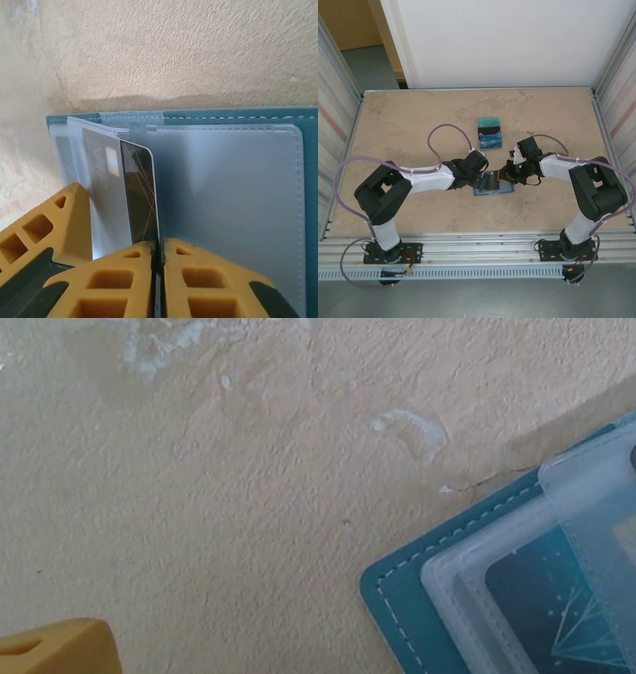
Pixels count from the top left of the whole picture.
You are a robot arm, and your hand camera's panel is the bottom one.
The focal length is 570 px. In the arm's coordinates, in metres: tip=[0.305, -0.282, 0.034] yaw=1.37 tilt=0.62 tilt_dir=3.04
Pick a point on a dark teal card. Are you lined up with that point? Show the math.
Dark teal card: at (567, 615)
Where the gripper would land if lowered vertically: (395, 622)
Offset right in the picture ≈ 0.030 m
Offset up in the picture ≈ 0.003 m
Picture right, in the arm's axes = (cos(yaw), sin(yaw)) = (cos(1.37), sin(1.37)) = (0.199, 0.980)
Picture up, in the arm's axes = (-sin(yaw), cos(yaw)) = (-0.980, 0.199)
Move = offset right × picture right + offset up × picture up = 0.030 × (0.199, 0.980) + 0.003 × (-0.980, 0.199) = (0.003, 0.030) m
Target = tip + move = (0.305, -0.282) + (0.003, 0.030) = (0.308, -0.252) m
Distance to move = √(0.003² + 0.030²) = 0.030 m
Lined up (within 0.02 m)? 0.030 ≥ 0.02, so no
